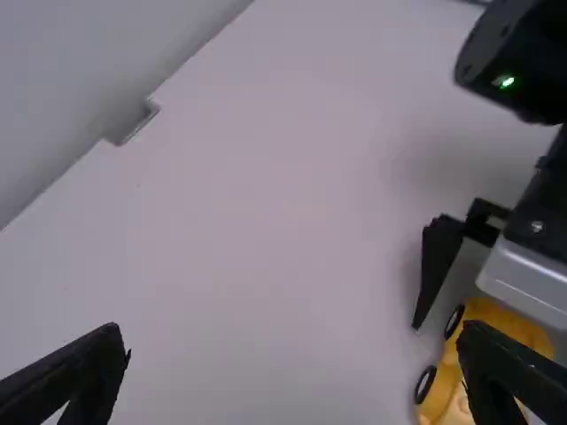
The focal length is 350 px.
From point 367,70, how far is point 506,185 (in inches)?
7.39

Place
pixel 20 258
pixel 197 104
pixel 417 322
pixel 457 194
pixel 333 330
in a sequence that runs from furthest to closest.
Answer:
pixel 197 104
pixel 20 258
pixel 457 194
pixel 333 330
pixel 417 322

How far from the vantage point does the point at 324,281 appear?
282 mm

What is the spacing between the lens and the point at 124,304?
0.296m

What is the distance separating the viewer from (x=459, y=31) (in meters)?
0.388

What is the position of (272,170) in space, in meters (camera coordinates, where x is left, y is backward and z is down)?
(0.018, -0.337, -0.044)

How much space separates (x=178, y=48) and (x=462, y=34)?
1.112 feet

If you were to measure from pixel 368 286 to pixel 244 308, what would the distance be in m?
0.101

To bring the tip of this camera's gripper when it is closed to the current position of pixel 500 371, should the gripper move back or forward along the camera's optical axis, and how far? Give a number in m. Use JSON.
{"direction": "back", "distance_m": 0.019}

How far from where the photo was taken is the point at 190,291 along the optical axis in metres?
0.293

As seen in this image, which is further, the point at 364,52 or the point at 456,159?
the point at 364,52

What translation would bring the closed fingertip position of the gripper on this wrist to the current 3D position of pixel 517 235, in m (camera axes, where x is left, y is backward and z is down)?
(-0.095, -0.050, -0.026)

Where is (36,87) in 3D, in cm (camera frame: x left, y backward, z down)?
(24.9, -33.4, -12.6)

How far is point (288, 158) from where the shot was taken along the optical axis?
1.118 feet

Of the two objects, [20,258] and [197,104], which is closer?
[20,258]

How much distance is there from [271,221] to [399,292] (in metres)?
0.123

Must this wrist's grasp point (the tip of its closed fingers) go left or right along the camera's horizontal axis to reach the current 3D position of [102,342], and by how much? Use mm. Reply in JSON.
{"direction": "left", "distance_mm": 47}

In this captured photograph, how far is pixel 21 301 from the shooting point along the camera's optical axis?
310mm

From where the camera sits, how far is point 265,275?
0.952 feet

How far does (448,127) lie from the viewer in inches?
13.10

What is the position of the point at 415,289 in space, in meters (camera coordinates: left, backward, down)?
(-0.097, -0.270, 0.058)

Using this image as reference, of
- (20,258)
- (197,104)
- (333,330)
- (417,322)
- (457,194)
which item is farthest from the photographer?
(197,104)

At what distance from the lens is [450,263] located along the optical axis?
22.4 centimetres

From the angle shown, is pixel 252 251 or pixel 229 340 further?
pixel 252 251

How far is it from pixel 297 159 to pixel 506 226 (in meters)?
0.216

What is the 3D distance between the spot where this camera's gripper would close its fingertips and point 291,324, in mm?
183

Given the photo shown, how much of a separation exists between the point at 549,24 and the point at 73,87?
1.329ft
